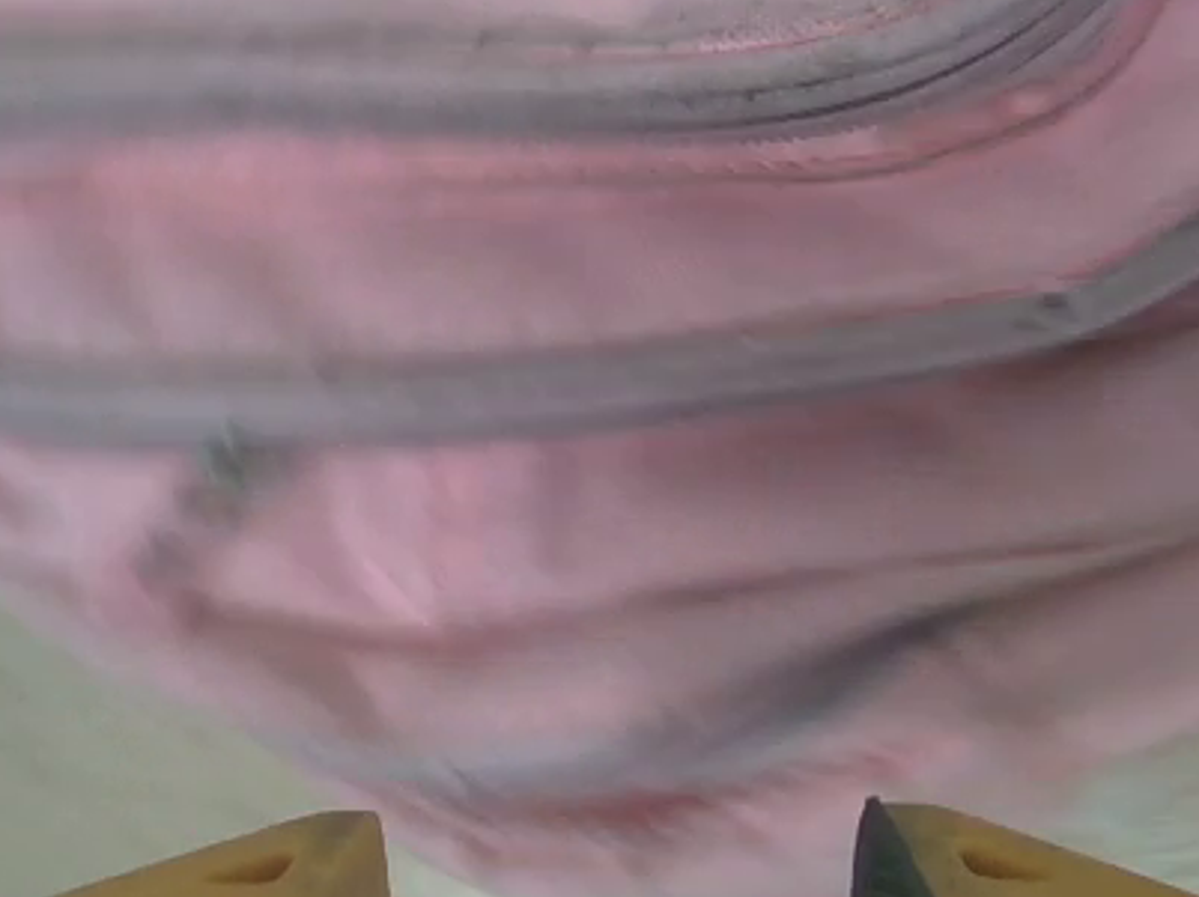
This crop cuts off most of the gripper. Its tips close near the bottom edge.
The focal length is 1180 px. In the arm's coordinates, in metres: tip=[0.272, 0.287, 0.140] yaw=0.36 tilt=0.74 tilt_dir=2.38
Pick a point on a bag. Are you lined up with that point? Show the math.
Bag: at (681, 290)
Spot straight below the gripper: (845, 771)
Gap right in the image ≈ -0.010 m
Gap up in the image ≈ 0.061 m
Image right, in the arm's axes = (cos(yaw), sin(yaw)) = (cos(0.36), sin(0.36)) = (0.936, 0.352)
Image up, in the arm's axes = (-sin(yaw), cos(yaw)) = (-0.352, 0.936)
Move = gap right × image right + gap up × image up = -0.010 × (0.936, 0.352) + 0.061 × (-0.352, 0.936) = (-0.031, 0.054) m
New position = tip + move = (0.272, 0.287) + (-0.031, 0.054) = (0.241, 0.341) m
Distance to move = √((-0.031)² + 0.054²) = 0.062 m
Lined up (within 0.02 m)? 0.062 ≥ 0.02, so no
